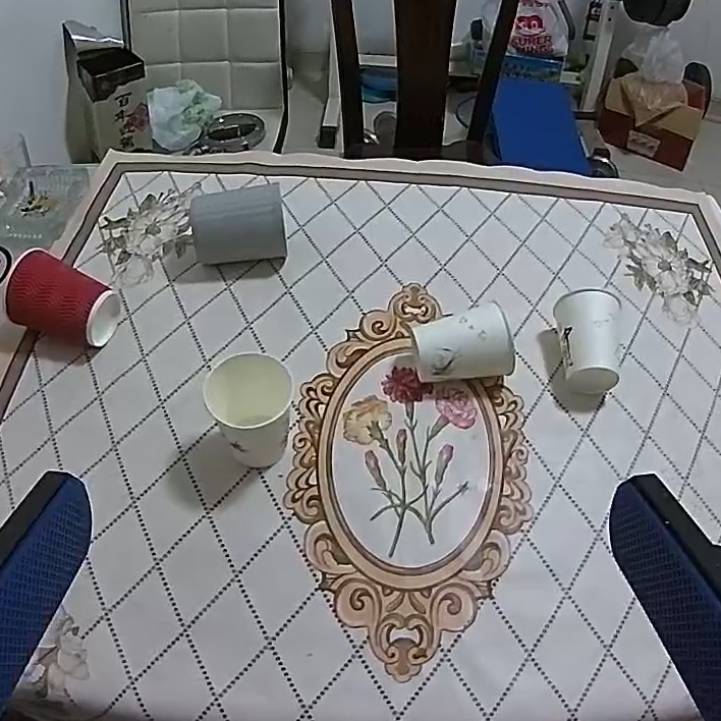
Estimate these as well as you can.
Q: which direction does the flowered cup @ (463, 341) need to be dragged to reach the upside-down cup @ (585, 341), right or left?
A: right
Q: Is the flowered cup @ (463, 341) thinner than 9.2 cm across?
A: Yes.
